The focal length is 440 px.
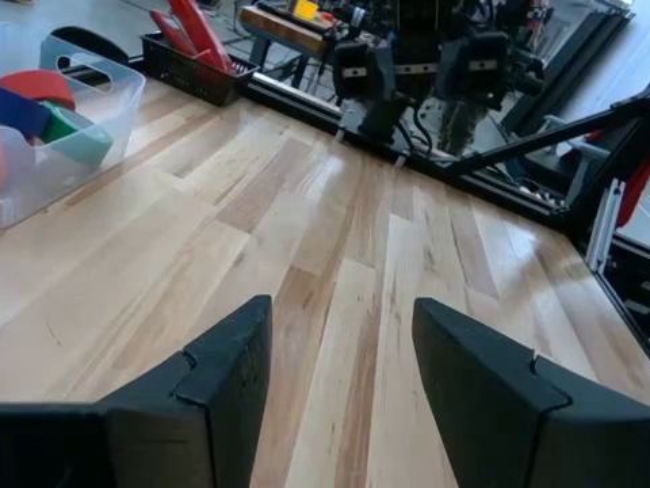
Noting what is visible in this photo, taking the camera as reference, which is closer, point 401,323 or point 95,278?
point 95,278

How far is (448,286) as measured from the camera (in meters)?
0.431

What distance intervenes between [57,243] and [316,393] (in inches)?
7.79

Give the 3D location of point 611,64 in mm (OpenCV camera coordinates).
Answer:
(2335, -1466, 3665)

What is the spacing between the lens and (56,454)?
34mm

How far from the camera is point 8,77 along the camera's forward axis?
332 mm

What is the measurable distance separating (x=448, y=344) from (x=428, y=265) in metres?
0.370

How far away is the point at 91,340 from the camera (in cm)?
23.8

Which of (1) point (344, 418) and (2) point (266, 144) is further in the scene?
(2) point (266, 144)

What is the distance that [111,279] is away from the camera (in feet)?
0.912

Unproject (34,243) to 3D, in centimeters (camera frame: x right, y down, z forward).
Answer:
(-19.1, 0.0, 27.7)

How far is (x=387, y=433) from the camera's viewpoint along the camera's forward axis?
0.265 m

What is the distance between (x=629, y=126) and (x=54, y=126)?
2.612 ft

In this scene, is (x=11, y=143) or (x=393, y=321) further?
(x=393, y=321)

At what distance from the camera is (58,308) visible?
0.808 feet

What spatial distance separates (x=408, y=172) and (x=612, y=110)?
1.122ft

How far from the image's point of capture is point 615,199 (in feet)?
2.273
